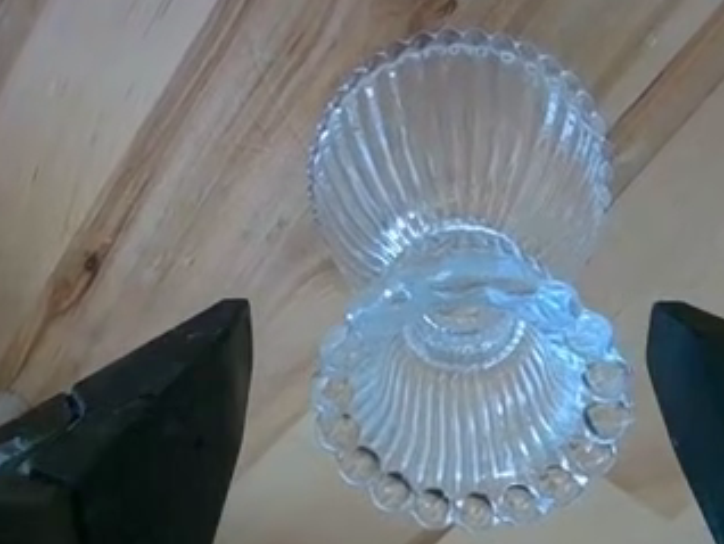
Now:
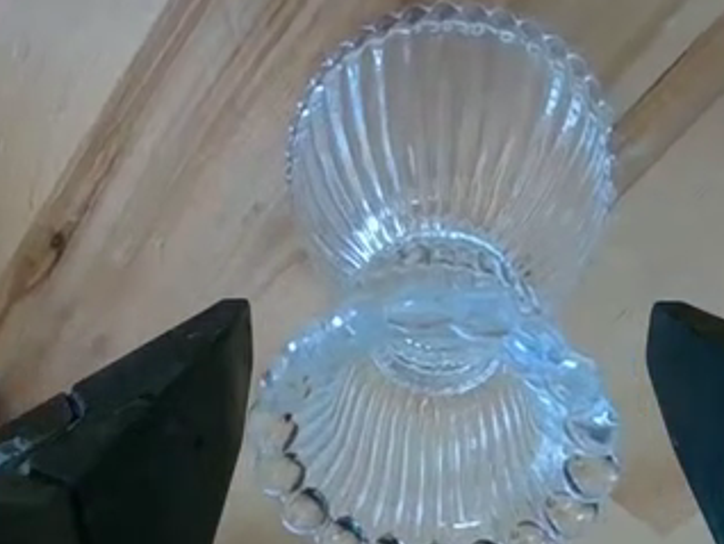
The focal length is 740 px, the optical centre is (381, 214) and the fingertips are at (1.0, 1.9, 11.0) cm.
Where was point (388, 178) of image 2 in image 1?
[410, 184]
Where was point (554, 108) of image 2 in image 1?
[553, 119]
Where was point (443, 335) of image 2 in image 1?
[474, 310]
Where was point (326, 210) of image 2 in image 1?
[354, 215]
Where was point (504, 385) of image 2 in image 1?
[523, 355]
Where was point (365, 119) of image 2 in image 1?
[385, 133]
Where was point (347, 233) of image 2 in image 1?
[375, 234]
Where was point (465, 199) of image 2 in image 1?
[480, 200]
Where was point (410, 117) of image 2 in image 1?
[427, 130]
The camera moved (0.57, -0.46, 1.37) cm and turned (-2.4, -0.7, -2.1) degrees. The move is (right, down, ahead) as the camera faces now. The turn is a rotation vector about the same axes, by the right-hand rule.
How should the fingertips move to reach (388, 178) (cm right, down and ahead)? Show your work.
In image 1: (410, 184)
Lens distortion: small
Corrected for the turn = (410, 184) rotated by (2.4, 0.7, 2.1) degrees = (421, 154)
Shift in x = 421 - 388 = 33 px
Pixels from centre = 421 - 381 = 40 px
Depth = (focal length * move right - pixels from centre * move ahead) / shift = (740 * 0.57 - 40 * 1.37) / 33 = (421.8 - 54.8) / 33 = 367 / 33 = 11.1 cm
Right of the camera = (x - centre x) * depth / focal length = (388 - 381) * 11.1 / 740 = 0.1 cm
Down from the camera = (y - centre y) * depth / focal length = (178 - 214) * 11.1 / 740 = -0.5 cm
From the fingertips = (right, down, depth) - fingertips = (0.1, -0.5, 11.1) - (1.0, 1.9, 11.0) = (-0.9, -2.4, 0.1) cm
Would closing now pinch that exact spot? no
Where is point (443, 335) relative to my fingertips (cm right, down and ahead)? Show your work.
In image 1: (474, 310)
Lens distortion: small
Corrected for the turn = (474, 310) rotated by (2.4, 0.7, 2.1) degrees = (480, 282)
Shift in y = 282 - 335 = -53 px
Pixels from centre = 282 - 214 = 68 px
Depth = (focal length * move down - pixels from centre * move ahead) / shift = (740 * (-0.46) - 68 * 1.37) / (-53) = (-340.4 - 93.16) / (-53) = -433.56 / (-53) = 8.2 cm
Right of the camera = (x - centre x) * depth / focal length = (443 - 381) * 8.2 / 740 = 0.7 cm
Down from the camera = (y - centre y) * depth / focal length = (335 - 214) * 8.2 / 740 = 1.3 cm
From the fingertips = (right, down, depth) - fingertips = (0.7, 1.3, 8.2) - (1.0, 1.9, 11.0) = (-0.3, -0.6, -2.8) cm
Would closing now pinch that exact spot? maybe
